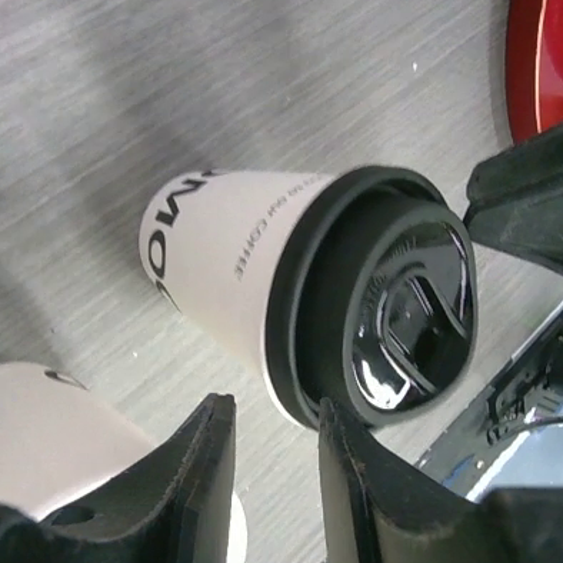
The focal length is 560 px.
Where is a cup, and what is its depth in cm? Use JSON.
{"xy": [335, 282], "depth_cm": 15.2}
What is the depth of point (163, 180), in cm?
24.1
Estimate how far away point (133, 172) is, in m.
0.232
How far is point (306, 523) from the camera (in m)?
0.395
